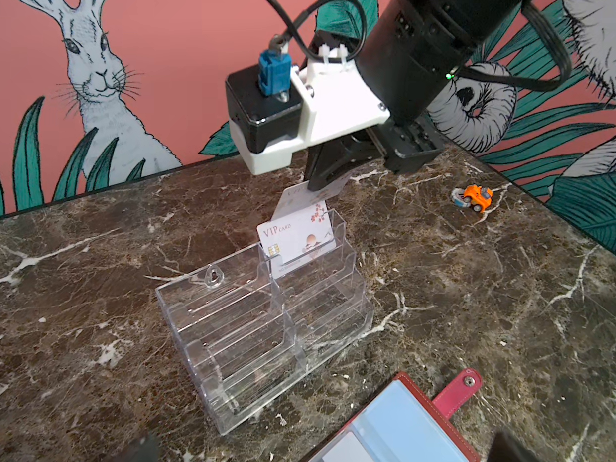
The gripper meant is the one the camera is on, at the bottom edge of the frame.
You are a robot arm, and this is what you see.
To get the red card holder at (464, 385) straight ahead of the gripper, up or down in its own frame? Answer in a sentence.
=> Move down.
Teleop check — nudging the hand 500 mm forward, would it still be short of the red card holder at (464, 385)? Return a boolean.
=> False
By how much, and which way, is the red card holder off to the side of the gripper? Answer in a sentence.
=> It comes to 150 mm to the right.
